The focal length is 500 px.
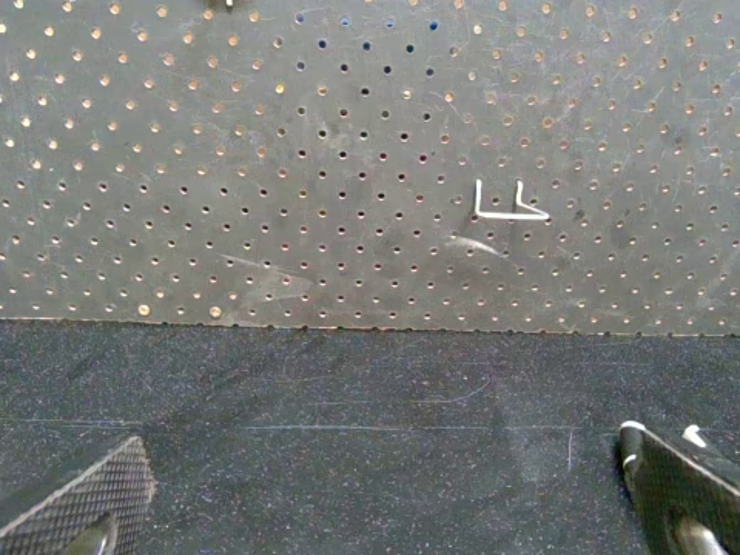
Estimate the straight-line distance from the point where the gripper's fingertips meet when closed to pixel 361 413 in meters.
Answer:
0.22

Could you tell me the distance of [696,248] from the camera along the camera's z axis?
1.161 feet

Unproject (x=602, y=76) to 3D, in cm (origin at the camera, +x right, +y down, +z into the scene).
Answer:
(14.2, -12.3, 30.2)

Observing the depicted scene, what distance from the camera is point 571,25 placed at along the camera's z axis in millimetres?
290

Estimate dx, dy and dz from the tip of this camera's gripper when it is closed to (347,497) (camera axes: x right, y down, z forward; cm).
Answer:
(-1.3, 7.8, 16.3)

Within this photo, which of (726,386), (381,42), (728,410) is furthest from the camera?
(726,386)

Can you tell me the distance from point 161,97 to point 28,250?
0.15m

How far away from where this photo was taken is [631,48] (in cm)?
29.6

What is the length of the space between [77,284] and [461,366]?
27.9 centimetres

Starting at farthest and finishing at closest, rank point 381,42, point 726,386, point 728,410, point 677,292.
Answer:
point 677,292
point 726,386
point 728,410
point 381,42

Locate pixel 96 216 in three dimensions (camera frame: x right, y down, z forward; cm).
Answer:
(-18.3, -4.1, 33.6)

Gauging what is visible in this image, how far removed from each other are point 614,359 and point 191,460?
290mm

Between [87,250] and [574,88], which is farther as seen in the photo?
[87,250]

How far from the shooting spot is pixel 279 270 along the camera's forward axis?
0.36m

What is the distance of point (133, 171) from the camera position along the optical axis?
32.3 centimetres

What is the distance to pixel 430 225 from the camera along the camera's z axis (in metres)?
0.34

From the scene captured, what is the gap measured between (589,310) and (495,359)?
8.7 centimetres

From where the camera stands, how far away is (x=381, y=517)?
0.820 ft

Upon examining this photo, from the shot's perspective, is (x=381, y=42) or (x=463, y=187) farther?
(x=463, y=187)

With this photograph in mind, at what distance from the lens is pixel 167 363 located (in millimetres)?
341

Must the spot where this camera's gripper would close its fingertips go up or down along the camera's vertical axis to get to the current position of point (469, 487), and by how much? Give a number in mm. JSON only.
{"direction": "down", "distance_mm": 76}

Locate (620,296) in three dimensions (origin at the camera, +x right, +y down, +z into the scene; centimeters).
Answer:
(18.8, 1.4, 37.0)

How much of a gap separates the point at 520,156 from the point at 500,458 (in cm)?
18.8

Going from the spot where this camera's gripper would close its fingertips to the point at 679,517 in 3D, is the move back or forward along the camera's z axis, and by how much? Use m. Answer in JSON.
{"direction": "back", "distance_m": 0.022}

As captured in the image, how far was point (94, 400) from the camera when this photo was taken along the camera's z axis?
0.31 m

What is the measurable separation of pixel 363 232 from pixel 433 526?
187 millimetres

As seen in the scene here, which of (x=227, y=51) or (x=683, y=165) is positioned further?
(x=683, y=165)
